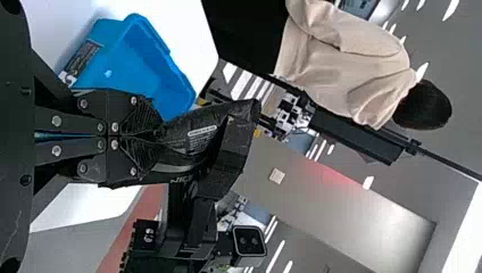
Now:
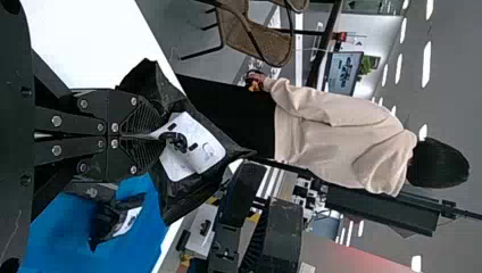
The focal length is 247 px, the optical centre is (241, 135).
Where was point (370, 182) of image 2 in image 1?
[358, 113]
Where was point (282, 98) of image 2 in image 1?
[297, 9]
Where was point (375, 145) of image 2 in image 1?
[376, 78]
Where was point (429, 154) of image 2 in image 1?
[420, 96]
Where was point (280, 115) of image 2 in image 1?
[290, 29]
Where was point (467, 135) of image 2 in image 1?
[461, 82]
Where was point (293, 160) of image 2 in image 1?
[291, 79]
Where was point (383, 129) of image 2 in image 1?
[389, 63]
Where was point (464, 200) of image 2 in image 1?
[429, 140]
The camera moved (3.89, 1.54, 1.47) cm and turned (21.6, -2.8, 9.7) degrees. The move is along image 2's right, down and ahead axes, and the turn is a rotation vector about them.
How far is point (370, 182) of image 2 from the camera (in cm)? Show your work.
Same point in image 1: (358, 113)
Lens distortion: small
Without the rotation = (358, 113) rotated by (-21.6, 2.8, -9.7) degrees = (379, 186)
Parallax in x = 379 - 370 = 9 px, too small to triangulate
Depth ≈ 96.4 cm
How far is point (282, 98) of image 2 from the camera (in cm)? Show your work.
Same point in image 1: (297, 9)
Lens distortion: small
Without the rotation = (297, 9) rotated by (-21.6, 2.8, -9.7) degrees = (290, 103)
Parallax in x = 290 - 282 = 8 px, too small to triangulate
Depth ≈ 107.0 cm
